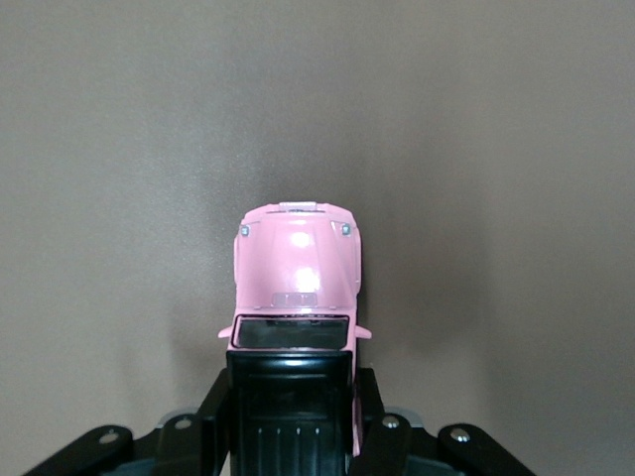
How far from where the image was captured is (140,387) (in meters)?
0.170

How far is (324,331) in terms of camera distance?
5.33 inches

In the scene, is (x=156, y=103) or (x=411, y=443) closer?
(x=411, y=443)

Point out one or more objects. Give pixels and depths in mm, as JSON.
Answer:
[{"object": "jeep", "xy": [298, 269], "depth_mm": 143}]

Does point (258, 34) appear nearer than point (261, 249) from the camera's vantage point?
No

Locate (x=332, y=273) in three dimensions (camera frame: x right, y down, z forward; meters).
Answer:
(0.005, 0.012, 0.145)

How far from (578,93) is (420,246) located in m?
0.103

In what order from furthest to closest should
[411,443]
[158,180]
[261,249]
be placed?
[158,180] → [261,249] → [411,443]

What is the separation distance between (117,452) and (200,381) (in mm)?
68

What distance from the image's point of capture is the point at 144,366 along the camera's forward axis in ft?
0.556

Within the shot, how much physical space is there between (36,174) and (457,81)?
0.189m

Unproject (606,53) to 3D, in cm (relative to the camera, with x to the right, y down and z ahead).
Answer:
(13.3, -8.8, 17.7)

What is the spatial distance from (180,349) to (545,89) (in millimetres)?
204

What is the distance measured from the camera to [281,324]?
5.42 inches

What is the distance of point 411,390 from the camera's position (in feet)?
0.585

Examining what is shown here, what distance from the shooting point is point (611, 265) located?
182 millimetres

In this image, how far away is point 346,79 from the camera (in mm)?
170

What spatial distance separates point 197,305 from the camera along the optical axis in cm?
17.0
